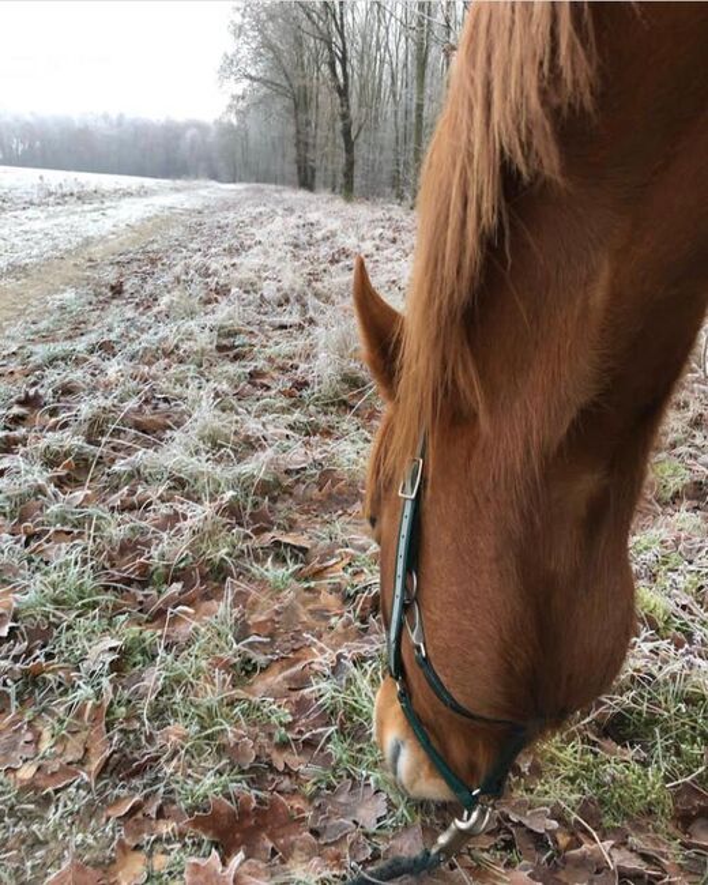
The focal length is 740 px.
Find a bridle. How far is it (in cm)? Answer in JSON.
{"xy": [437, 686], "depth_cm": 85.5}
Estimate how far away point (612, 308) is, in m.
0.673
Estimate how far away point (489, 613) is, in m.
0.791
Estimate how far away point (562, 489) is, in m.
0.749
